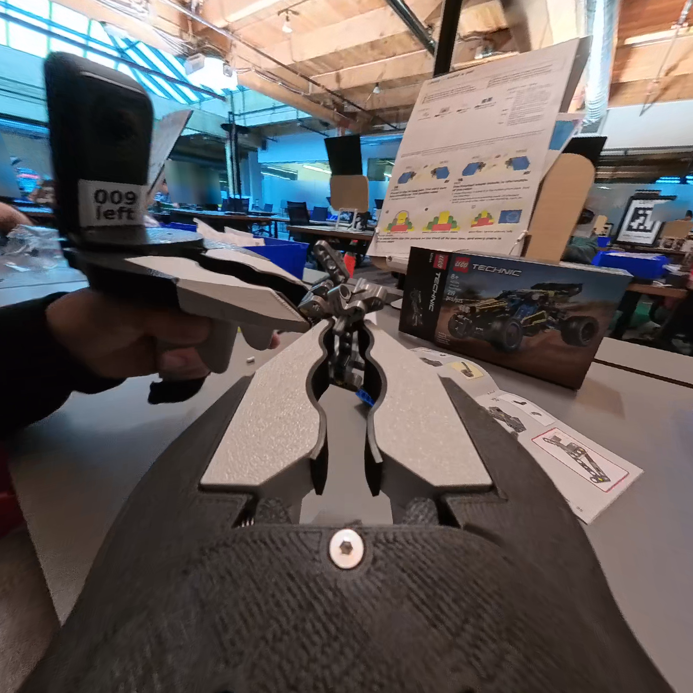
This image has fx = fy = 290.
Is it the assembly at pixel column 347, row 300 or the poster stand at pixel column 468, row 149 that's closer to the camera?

assembly

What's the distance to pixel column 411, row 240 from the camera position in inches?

22.4

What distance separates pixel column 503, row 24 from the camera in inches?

154.7

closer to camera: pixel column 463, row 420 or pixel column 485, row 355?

pixel column 463, row 420

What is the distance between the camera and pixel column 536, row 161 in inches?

18.7

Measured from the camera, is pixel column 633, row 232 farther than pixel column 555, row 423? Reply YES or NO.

YES

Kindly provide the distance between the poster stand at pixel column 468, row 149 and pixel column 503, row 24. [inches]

218.9

